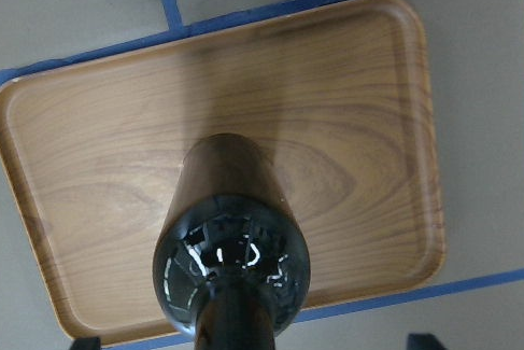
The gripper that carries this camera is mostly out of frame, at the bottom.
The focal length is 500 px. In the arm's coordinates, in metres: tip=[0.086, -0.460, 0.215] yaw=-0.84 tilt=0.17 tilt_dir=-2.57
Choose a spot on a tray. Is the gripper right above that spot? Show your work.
Tray: at (324, 85)
Going straight down, the gripper lands at: (250, 347)
Gap right in the image ≈ 0.062 m
Gap up in the image ≈ 0.059 m
Image right, in the arm's axes = (cos(yaw), sin(yaw)) = (cos(-0.84), sin(-0.84)) = (0.667, -0.745)
Image up, in the arm's axes = (-sin(yaw), cos(yaw)) = (0.745, 0.667)
Move = gap right * image right + gap up * image up = 0.062 * (0.667, -0.745) + 0.059 * (0.745, 0.667) = (0.085, -0.007) m
Goal = tip + move = (0.086, -0.460) + (0.085, -0.007) = (0.171, -0.467) m
Length of the move = sqrt(0.085^2 + (-0.007)^2) = 0.085 m
Lined up (within 0.02 m)? 0.085 >= 0.02, so no
